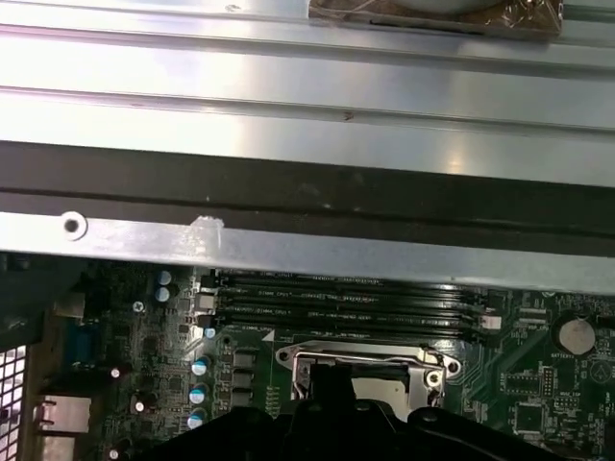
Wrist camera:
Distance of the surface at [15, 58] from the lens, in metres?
Around 0.235 m.
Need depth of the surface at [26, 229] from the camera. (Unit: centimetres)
Looks like 6.3 cm.
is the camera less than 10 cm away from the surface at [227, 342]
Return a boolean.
False
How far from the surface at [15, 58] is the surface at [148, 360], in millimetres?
204 mm or so.
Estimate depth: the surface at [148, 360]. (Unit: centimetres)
It's roughly 20.9 cm from the lens.
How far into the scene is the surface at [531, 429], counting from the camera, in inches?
Approximately 8.3 in.
